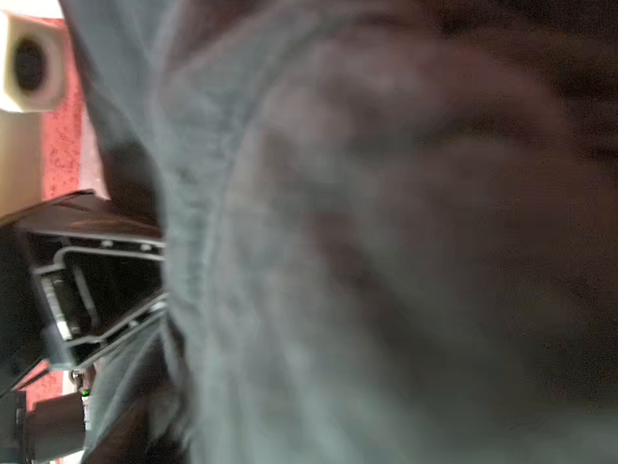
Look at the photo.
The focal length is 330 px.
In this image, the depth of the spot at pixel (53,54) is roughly 12.1 centimeters.
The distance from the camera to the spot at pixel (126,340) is 13.5 centimeters.
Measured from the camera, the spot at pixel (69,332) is 12.1 centimeters away.
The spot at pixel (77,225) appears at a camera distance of 11.7 centimeters.
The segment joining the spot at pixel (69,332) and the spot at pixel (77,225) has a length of 4.1 centimeters.
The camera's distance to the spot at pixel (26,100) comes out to 11.3 centimeters.
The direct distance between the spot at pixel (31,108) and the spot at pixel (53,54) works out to 2.3 centimeters.
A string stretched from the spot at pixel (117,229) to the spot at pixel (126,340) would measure 4.8 centimeters.
